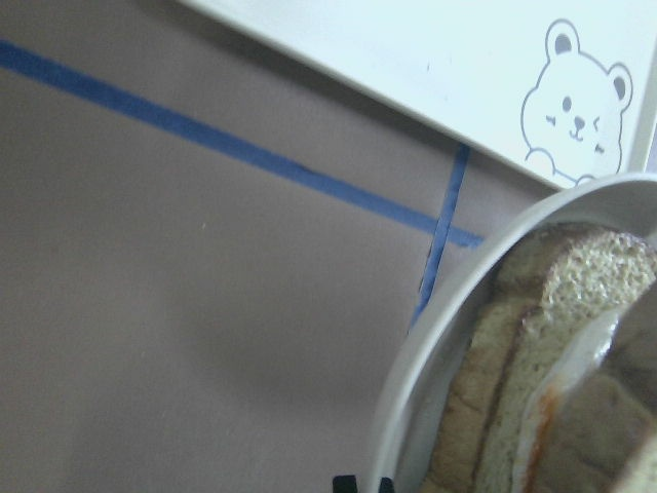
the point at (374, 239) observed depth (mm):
276
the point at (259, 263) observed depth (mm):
246
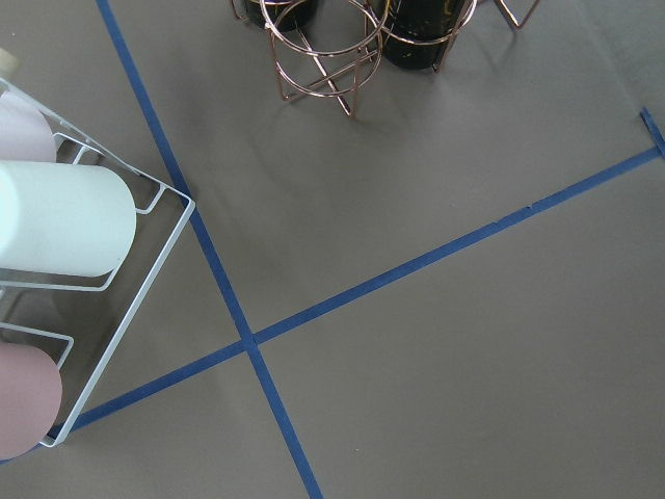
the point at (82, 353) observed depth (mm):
408
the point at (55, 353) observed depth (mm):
408
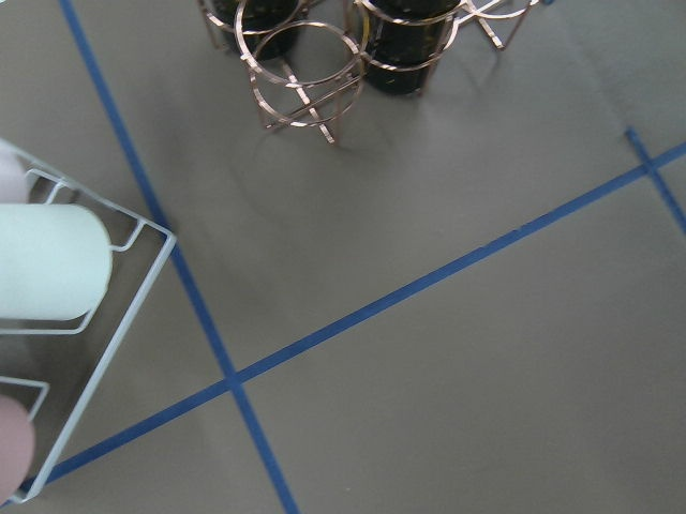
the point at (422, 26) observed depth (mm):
357
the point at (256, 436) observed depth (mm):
400
